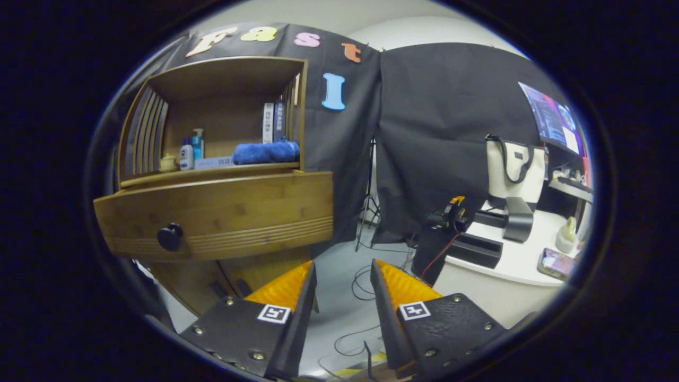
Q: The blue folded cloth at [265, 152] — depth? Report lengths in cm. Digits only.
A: 37.6
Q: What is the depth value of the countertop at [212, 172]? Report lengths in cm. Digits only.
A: 31.7
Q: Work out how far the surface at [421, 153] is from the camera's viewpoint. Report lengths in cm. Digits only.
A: 96.3
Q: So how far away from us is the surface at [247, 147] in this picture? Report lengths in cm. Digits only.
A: 36.3
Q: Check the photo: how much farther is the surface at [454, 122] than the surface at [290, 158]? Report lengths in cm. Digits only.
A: 35.5
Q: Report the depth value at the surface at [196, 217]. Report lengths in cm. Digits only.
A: 19.2
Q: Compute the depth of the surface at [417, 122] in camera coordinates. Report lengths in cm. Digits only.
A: 92.9
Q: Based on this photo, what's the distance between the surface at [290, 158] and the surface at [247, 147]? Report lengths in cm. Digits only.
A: 11.8
